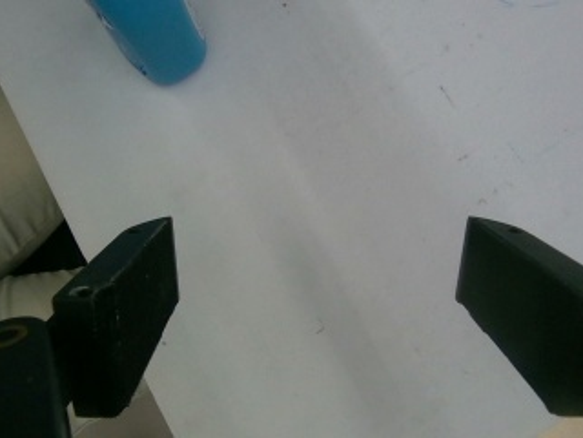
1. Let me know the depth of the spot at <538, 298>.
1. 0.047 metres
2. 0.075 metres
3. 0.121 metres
2.
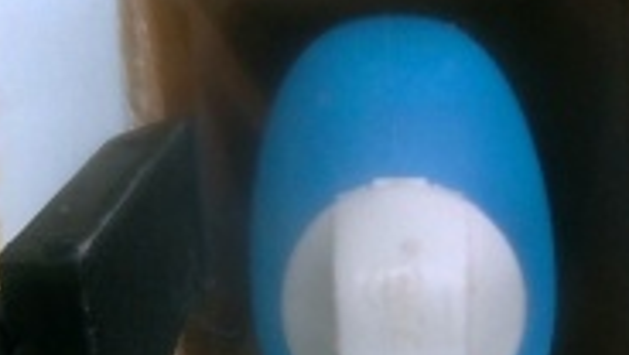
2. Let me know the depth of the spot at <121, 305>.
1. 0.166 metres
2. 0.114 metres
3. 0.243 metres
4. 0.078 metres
4.
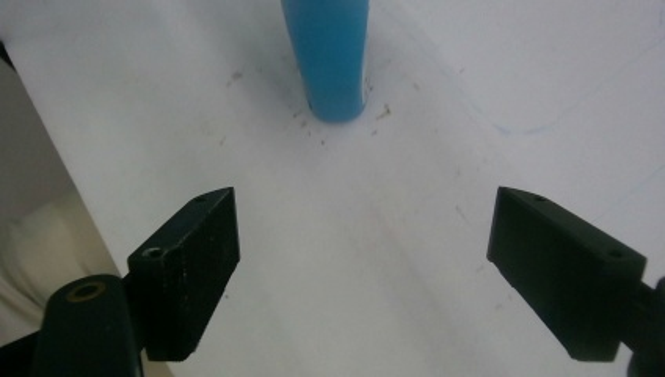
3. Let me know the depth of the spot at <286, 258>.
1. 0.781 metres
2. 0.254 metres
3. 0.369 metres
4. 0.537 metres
2.
